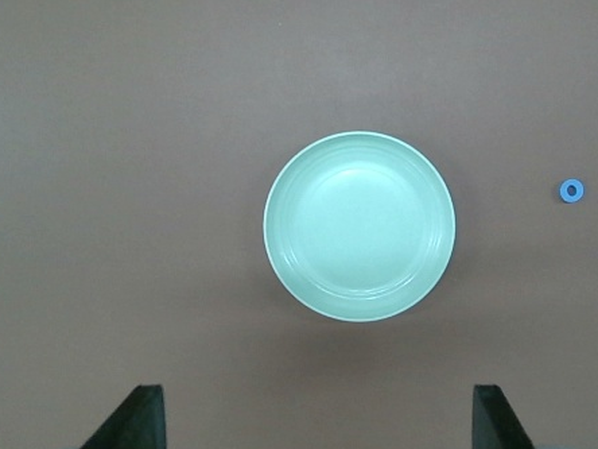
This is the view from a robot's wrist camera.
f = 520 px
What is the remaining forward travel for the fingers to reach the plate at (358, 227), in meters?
The approach-axis offset between the TCP and the plate at (358, 227) is 0.396 meters.
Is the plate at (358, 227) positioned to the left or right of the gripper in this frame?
In this image, the plate at (358, 227) sits on the gripper's right.
